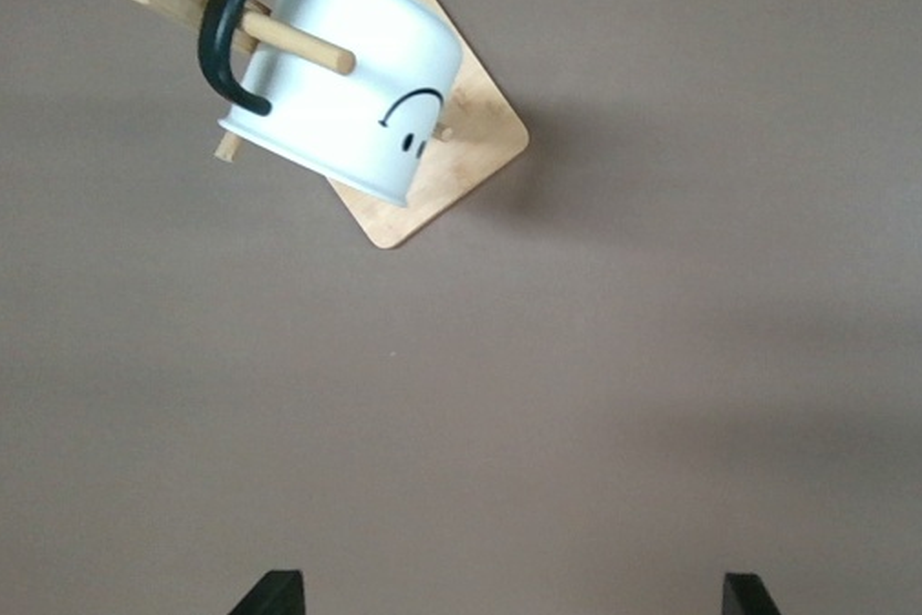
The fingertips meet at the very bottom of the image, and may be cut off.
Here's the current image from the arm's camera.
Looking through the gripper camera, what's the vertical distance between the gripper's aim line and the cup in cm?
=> up 14.5 centimeters
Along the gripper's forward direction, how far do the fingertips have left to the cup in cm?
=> 16.3 centimeters
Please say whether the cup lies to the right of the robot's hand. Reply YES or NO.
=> NO
